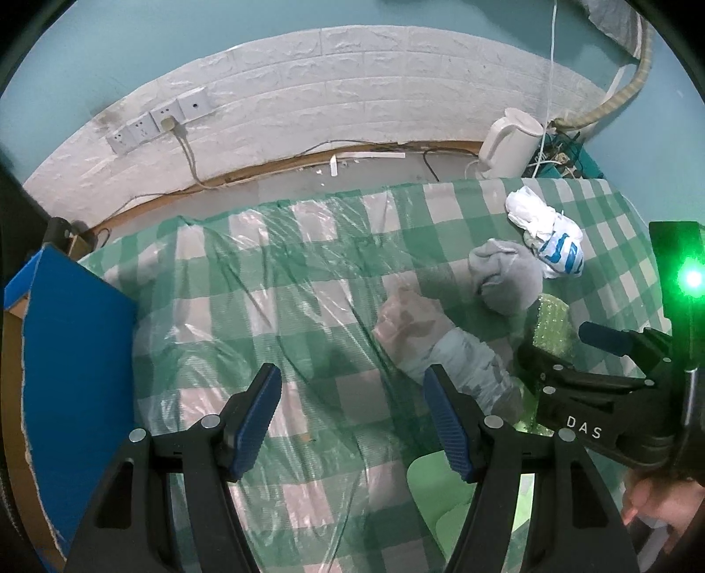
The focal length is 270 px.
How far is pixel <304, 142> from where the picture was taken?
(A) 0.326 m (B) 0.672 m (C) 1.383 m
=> (B) 0.672 m
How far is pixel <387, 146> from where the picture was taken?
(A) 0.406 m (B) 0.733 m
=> (B) 0.733 m
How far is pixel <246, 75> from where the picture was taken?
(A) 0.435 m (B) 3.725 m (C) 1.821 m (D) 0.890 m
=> (A) 0.435 m
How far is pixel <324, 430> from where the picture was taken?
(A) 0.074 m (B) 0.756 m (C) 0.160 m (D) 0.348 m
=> (C) 0.160 m
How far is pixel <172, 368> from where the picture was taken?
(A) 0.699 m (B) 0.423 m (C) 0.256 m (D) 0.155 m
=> (D) 0.155 m
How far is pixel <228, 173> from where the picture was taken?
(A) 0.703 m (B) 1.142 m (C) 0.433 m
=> (A) 0.703 m
